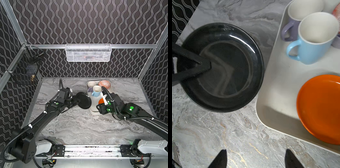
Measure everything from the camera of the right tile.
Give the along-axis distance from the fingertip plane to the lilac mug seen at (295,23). About 10.8 in
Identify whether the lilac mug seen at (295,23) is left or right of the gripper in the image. Right
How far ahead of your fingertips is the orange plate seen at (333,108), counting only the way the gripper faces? About 6.1 in
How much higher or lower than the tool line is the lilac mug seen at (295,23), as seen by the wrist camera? 4.5 in up
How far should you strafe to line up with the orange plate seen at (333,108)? 7.7 in right
